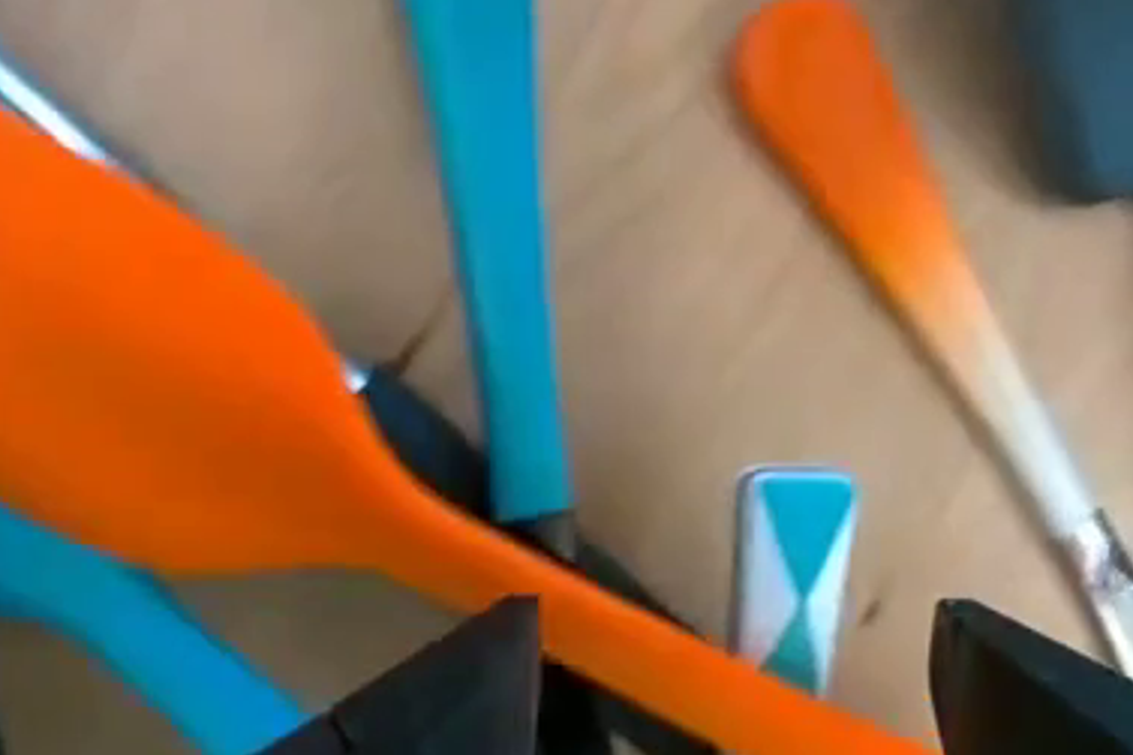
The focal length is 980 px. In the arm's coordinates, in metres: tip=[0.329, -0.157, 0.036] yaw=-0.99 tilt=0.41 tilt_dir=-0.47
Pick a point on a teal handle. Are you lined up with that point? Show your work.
Teal handle: pixel (479, 191)
Going straight down, the gripper lands at: (621, 561)
Error right in the image: about -0.020 m
Error up in the image: about 0.053 m
Image right, in the arm's axes = (cos(yaw), sin(yaw)) = (cos(-0.99), sin(-0.99)) = (0.549, -0.836)
Image up, in the arm's axes = (-sin(yaw), cos(yaw)) = (0.836, 0.549)
Move = error right * image right + error up * image up = -0.020 * (0.549, -0.836) + 0.053 * (0.836, 0.549) = (0.033, 0.046) m
New position = tip + move = (0.329, -0.157) + (0.033, 0.046) = (0.362, -0.111) m
Distance to move = sqrt(0.033^2 + 0.046^2) = 0.057 m
Lined up (within 0.02 m)? 0.057 >= 0.02, so no
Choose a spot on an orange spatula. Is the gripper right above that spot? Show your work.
Orange spatula: pixel (124, 431)
Going straight down, the gripper lands at: (621, 561)
Error right in the image: about -0.063 m
Error up in the image: about 0.024 m
Image right, in the arm's axes = (cos(yaw), sin(yaw)) = (cos(-0.99), sin(-0.99)) = (0.549, -0.836)
Image up, in the arm's axes = (-sin(yaw), cos(yaw)) = (0.836, 0.549)
Move = error right * image right + error up * image up = -0.063 * (0.549, -0.836) + 0.024 * (0.836, 0.549) = (-0.015, 0.066) m
New position = tip + move = (0.329, -0.157) + (-0.015, 0.066) = (0.314, -0.091) m
Distance to move = sqrt((-0.015)^2 + 0.066^2) = 0.068 m
Lined up (within 0.02 m)? 0.068 >= 0.02, so no
